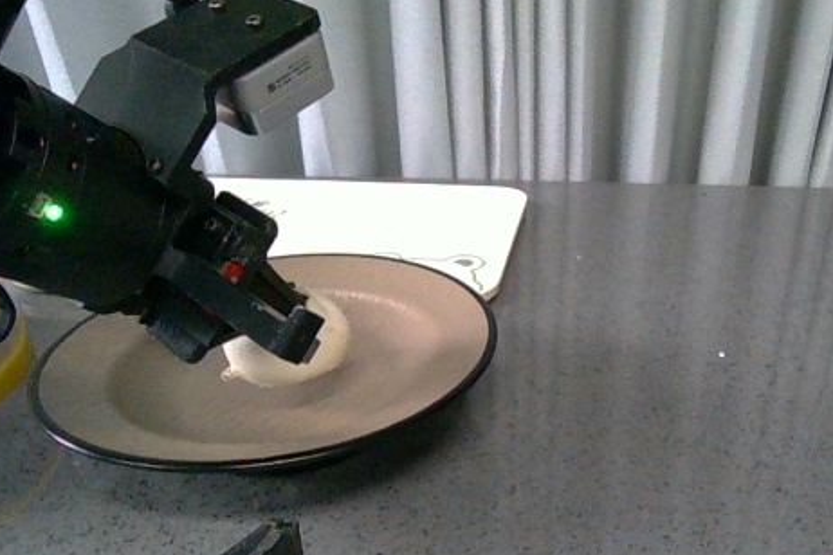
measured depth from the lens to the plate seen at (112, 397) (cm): 33.9
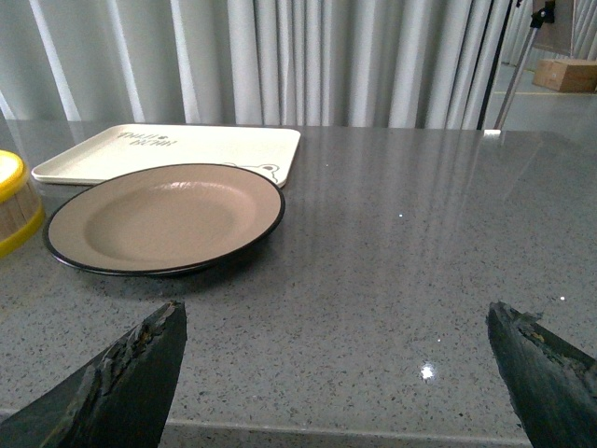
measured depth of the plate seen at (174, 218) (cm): 40.8
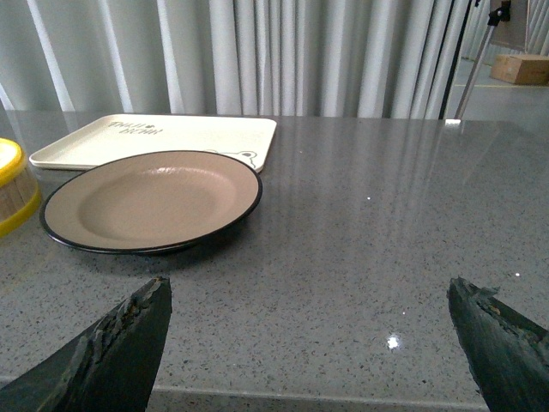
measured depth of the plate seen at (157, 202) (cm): 40.6
